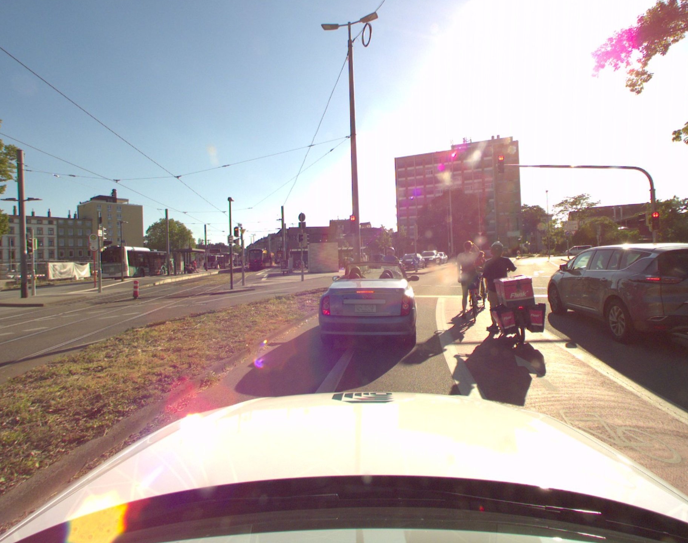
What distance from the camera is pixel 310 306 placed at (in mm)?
10350

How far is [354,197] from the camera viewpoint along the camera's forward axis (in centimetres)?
1643

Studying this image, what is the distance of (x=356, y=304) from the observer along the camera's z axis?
6092mm

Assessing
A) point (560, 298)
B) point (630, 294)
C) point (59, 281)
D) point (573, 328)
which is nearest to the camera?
point (630, 294)

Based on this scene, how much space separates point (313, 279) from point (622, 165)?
18530 mm

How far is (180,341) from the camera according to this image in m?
6.43

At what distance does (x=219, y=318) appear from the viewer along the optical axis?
28.1ft

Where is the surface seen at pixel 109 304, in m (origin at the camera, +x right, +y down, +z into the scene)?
(-9.20, 1.28, 14.91)

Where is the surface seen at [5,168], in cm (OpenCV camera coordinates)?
(-3898, -1181, 4331)

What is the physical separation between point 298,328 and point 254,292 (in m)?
10.5

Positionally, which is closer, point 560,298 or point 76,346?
point 76,346

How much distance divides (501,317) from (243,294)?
12.4m

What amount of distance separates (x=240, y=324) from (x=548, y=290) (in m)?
7.65

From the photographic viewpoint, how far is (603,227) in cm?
7669

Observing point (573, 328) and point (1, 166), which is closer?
point (573, 328)

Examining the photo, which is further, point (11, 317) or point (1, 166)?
point (1, 166)

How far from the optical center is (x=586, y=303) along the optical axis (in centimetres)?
708

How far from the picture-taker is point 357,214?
16.5 meters

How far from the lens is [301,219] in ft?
81.5

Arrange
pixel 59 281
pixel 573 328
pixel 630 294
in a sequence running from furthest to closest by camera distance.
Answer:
1. pixel 59 281
2. pixel 573 328
3. pixel 630 294

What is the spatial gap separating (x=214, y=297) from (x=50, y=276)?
94.6ft

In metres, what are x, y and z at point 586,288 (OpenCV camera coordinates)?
(4.82, 0.33, 7.15)

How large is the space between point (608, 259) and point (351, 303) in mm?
4831
